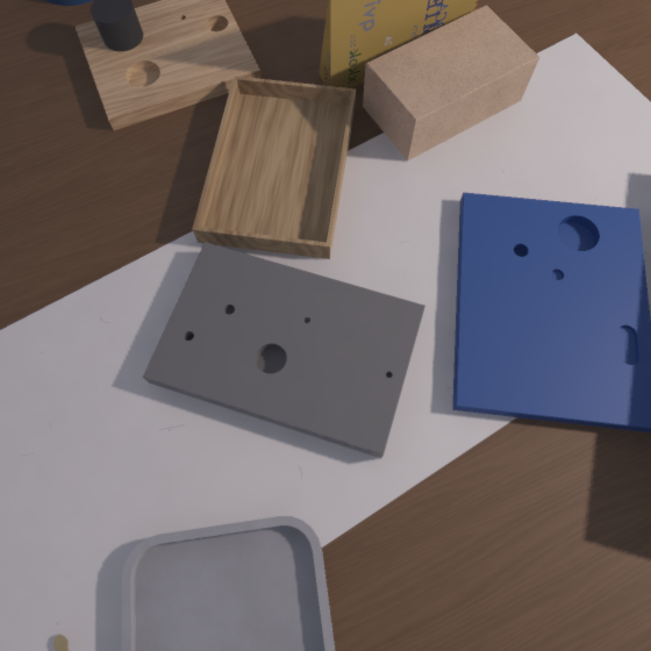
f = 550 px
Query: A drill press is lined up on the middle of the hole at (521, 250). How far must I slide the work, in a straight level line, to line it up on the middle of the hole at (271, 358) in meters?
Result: 0.19
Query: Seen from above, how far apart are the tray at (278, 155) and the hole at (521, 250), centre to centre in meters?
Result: 0.19
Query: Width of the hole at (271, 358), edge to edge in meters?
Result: 0.02
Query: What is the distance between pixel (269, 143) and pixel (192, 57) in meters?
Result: 0.10
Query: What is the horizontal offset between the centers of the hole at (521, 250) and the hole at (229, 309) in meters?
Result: 0.20
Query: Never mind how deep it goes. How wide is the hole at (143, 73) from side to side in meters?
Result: 0.03
